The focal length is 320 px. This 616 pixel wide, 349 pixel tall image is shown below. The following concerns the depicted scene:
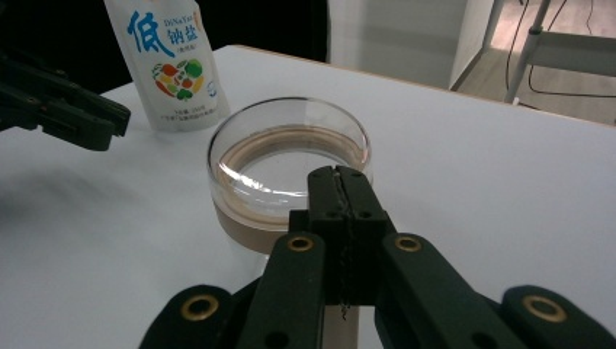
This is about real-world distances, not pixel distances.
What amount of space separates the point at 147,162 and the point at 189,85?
93 mm

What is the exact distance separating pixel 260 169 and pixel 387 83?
0.340 m

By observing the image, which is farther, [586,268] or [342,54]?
[342,54]

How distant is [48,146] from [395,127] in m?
0.399

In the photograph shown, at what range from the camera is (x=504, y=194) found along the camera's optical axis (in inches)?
10.48

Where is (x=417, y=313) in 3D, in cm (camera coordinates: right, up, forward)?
(1.9, -2.4, 5.4)

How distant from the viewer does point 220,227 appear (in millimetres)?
254

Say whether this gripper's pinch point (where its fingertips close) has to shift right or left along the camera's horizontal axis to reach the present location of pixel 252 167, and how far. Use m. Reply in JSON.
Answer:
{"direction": "left", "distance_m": 0.037}

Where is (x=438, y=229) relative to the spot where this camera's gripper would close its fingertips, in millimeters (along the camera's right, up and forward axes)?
(92, -33, 129)

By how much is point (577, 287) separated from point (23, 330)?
351 millimetres

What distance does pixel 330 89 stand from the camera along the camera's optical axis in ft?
1.446

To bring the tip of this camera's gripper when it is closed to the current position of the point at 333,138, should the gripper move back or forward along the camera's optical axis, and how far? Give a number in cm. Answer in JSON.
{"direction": "forward", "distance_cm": 5.4}

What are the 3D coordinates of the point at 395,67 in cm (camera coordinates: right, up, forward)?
(50.2, 60.6, 176.9)

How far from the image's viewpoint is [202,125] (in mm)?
372

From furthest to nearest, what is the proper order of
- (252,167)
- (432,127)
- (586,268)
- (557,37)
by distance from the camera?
1. (557,37)
2. (432,127)
3. (586,268)
4. (252,167)

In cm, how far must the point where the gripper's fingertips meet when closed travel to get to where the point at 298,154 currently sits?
5.9

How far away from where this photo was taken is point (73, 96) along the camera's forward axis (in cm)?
26.5

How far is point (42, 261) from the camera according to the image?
23.8 centimetres

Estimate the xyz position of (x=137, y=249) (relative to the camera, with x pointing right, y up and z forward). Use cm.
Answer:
(-13.0, -5.7, 24.1)

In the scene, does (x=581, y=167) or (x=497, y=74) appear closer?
(x=581, y=167)

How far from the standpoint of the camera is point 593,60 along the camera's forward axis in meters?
1.303

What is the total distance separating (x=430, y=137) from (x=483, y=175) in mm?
71

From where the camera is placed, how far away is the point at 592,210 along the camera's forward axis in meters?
0.247

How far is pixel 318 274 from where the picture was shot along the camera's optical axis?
0.061 meters

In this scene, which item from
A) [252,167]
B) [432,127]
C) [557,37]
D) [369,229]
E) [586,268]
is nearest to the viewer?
[369,229]

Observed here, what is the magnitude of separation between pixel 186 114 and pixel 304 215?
0.307 meters
